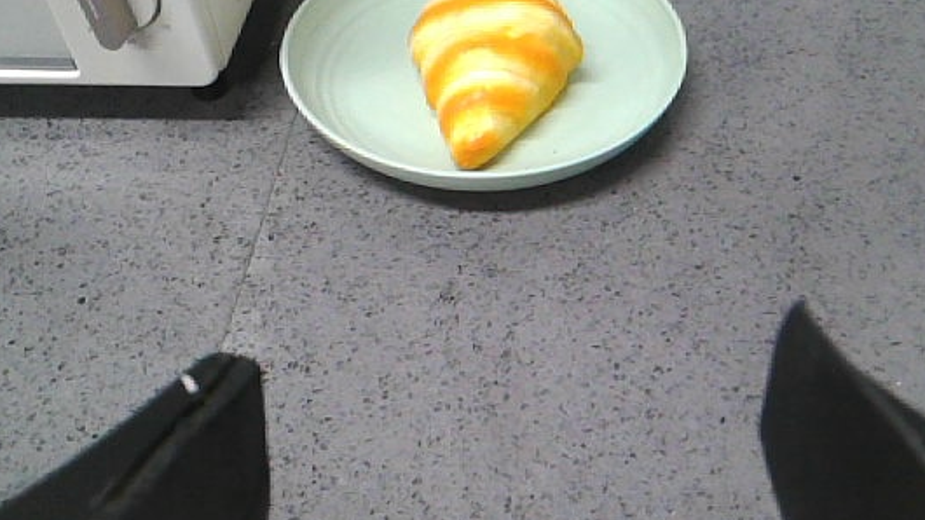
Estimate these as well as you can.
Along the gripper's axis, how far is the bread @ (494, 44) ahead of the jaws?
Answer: 11.3 inches
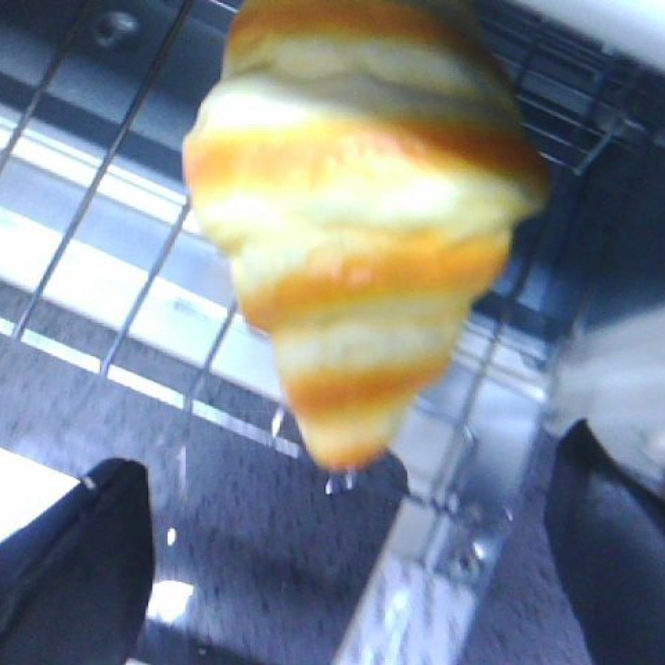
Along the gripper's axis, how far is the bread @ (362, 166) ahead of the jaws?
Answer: 1.6 inches
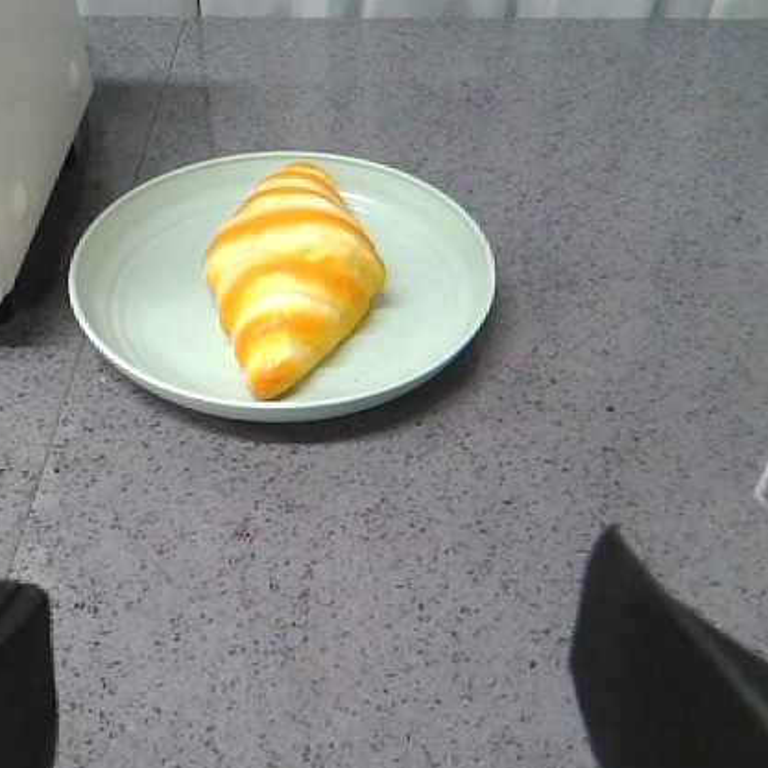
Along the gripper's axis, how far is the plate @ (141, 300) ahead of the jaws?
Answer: 12.9 inches
